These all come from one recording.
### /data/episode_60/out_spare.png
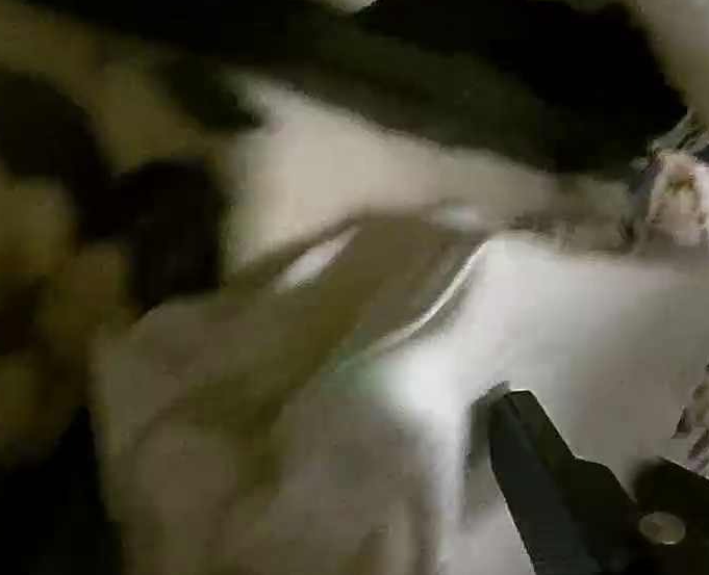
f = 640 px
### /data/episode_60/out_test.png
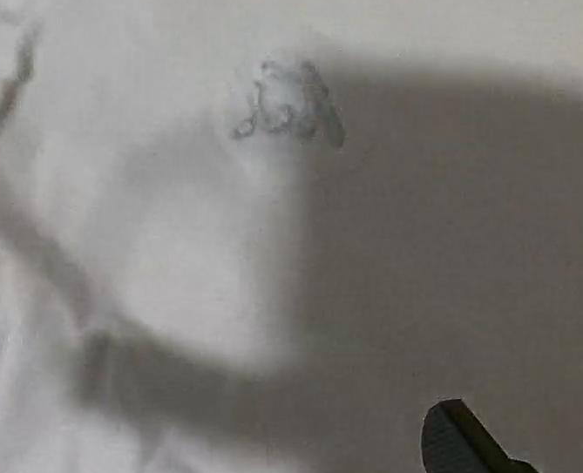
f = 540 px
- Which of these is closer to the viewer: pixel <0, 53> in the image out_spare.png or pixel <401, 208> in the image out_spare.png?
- Pixel <0, 53> in the image out_spare.png is the nearer one.
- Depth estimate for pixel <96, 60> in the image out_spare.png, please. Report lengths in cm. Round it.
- Looks like 12 cm.
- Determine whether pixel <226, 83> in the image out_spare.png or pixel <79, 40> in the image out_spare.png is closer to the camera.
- That's pixel <79, 40> in the image out_spare.png.
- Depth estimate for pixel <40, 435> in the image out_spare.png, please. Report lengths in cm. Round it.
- About 11 cm.
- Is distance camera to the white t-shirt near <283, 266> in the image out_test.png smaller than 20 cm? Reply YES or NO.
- YES
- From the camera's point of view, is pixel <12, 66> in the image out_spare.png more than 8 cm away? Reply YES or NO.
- YES
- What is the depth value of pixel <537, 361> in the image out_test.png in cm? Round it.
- I'd estimate 14 cm.
